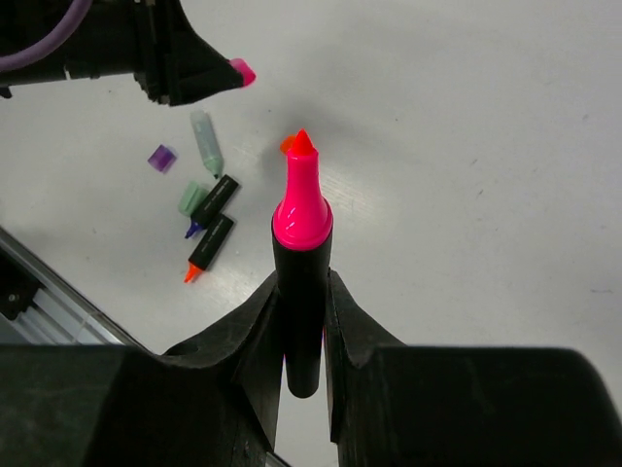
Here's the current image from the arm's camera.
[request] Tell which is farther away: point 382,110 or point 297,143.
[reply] point 382,110
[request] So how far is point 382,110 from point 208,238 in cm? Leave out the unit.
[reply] 26.9
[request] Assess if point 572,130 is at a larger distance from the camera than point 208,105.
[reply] Nope.
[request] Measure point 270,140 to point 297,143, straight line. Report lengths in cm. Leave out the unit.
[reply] 41.7
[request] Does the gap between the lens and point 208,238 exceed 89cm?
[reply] Nope.
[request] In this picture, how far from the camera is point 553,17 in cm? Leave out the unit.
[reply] 42.4
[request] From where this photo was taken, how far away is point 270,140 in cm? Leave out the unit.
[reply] 49.7
